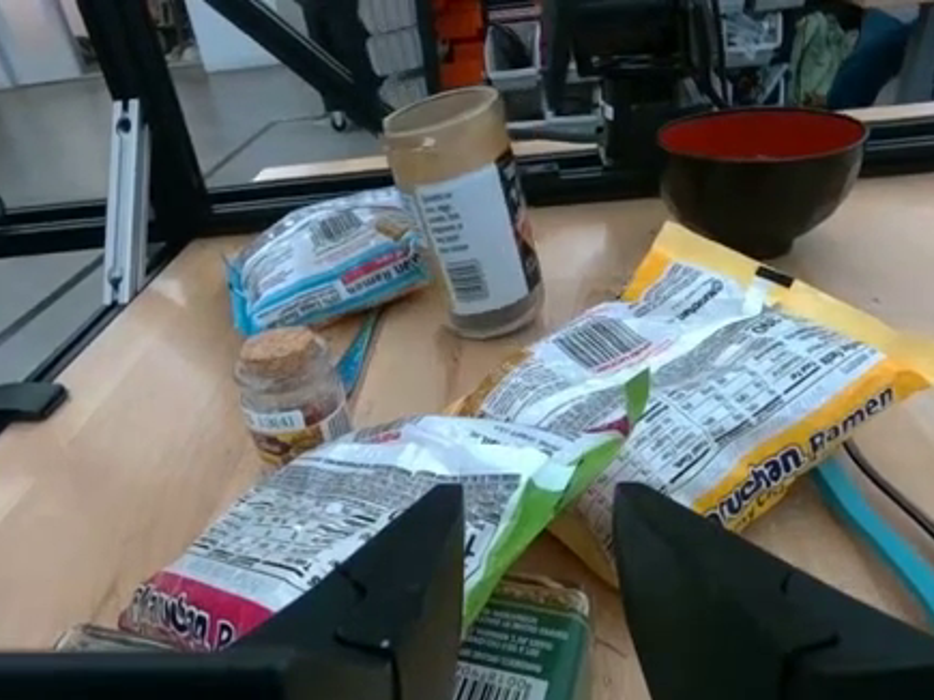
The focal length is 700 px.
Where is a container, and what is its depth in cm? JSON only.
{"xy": [449, 151], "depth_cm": 31.0}
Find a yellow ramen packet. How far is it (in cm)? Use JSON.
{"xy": [778, 366], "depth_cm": 23.1}
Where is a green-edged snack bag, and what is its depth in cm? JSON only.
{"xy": [325, 503], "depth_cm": 19.0}
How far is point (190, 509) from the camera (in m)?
0.282
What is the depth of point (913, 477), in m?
0.250
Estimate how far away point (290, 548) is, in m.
0.166
